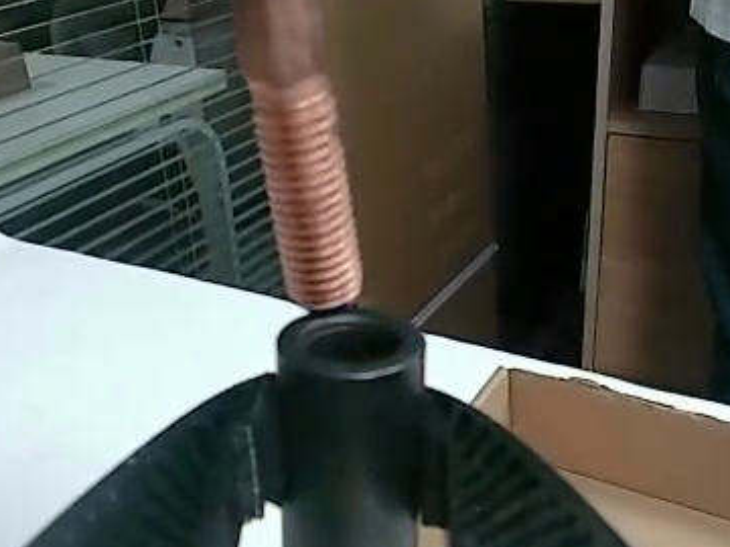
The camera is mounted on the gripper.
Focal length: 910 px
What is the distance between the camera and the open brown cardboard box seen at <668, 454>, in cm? 41.0 cm.
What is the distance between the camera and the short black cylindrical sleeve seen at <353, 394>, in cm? 12.1 cm.
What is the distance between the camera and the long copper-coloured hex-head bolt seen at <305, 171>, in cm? 12.2 cm.
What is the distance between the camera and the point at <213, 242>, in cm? 141.6 cm.
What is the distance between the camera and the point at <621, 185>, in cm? 137.4 cm.
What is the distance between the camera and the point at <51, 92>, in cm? 124.1 cm.
